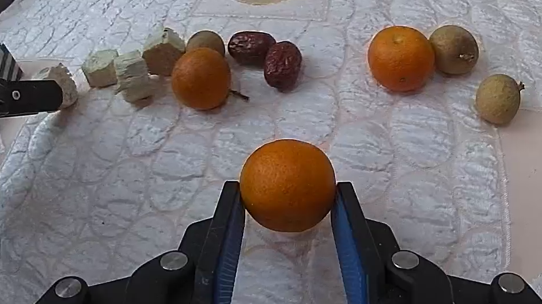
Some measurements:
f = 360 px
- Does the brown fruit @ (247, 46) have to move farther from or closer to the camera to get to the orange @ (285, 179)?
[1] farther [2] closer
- 2
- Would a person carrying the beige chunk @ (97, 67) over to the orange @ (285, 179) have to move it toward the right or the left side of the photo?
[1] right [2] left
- 1
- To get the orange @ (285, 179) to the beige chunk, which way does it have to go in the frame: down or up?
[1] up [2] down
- 1
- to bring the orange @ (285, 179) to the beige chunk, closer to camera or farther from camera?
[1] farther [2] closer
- 1
